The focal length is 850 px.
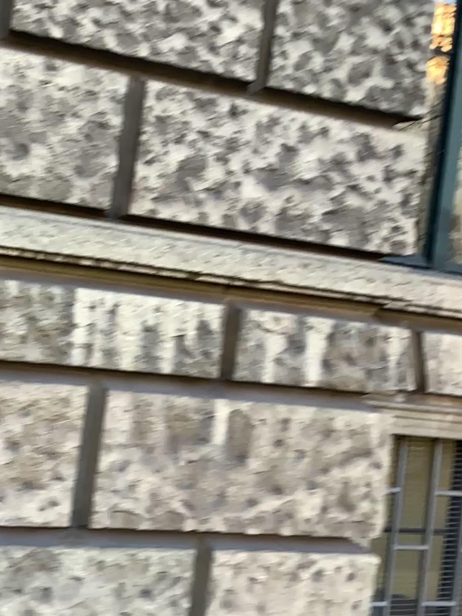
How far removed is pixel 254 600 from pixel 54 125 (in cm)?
173

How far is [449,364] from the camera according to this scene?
3602 millimetres

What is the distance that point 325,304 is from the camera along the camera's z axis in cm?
304

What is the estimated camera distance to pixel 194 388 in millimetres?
2861

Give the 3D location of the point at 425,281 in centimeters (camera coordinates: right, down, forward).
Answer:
(72, -10, 319)

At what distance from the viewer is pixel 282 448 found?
9.76 feet

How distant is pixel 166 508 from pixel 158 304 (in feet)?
2.20

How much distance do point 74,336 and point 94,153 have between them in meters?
0.59

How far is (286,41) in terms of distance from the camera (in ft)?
9.46

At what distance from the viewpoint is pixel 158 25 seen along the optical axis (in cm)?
271

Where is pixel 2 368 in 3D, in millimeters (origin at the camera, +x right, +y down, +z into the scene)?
(-707, 188, 2608)

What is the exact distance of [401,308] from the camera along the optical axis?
10.5ft

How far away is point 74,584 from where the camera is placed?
2735 millimetres

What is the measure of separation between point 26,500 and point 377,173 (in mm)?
1631

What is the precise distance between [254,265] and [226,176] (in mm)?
313

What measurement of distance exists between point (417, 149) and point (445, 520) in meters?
1.73

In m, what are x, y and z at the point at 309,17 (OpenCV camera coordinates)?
(0.28, -1.01, 2.91)

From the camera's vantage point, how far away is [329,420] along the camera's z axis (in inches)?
119
